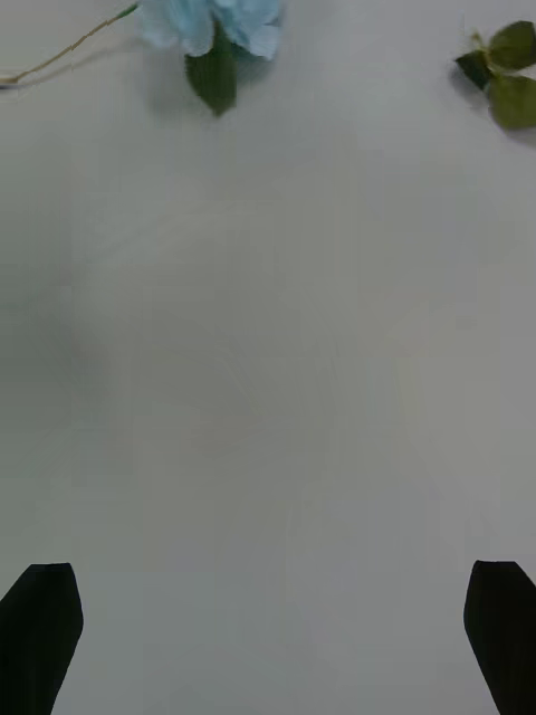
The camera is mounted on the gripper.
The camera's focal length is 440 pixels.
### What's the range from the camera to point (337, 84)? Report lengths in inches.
15.1 in

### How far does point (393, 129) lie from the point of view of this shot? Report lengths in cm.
36.8 cm

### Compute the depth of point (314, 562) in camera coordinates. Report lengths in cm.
33.0 cm

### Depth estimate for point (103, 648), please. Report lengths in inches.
13.7 in

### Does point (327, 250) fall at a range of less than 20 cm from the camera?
nope

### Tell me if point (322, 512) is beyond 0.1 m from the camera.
yep

